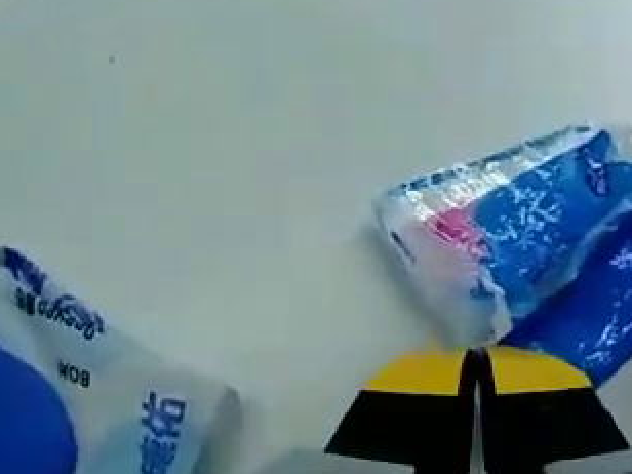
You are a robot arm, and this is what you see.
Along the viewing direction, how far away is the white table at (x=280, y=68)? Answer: The white table at (x=280, y=68) sits 0.203 metres from the camera.
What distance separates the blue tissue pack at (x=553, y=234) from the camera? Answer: The blue tissue pack at (x=553, y=234) has a depth from the camera of 0.143 metres.
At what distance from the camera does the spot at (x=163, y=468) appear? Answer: Measured from the camera, the spot at (x=163, y=468) is 0.111 metres away.
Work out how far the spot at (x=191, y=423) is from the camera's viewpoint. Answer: The z-distance from the camera to the spot at (x=191, y=423) is 0.119 metres.
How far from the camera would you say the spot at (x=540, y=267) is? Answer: From the viewpoint of this photo, the spot at (x=540, y=267) is 0.137 metres away.
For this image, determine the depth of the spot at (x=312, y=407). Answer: The depth at the spot at (x=312, y=407) is 0.138 metres.
